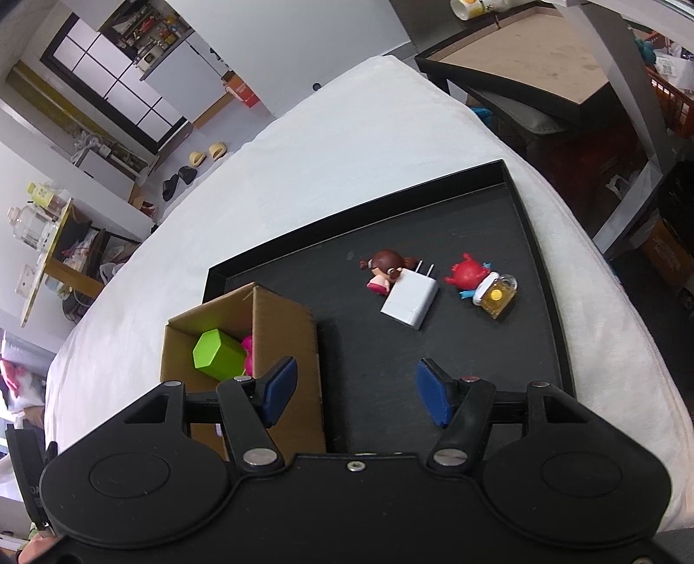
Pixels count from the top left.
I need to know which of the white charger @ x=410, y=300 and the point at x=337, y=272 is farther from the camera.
the point at x=337, y=272
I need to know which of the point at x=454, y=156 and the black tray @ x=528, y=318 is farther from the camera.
the point at x=454, y=156
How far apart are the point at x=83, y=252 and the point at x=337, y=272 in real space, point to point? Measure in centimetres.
180.1 centimetres
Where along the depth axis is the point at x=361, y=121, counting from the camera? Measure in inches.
18.5 inches
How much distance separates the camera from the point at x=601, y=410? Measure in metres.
0.184 metres
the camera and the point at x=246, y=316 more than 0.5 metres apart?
no
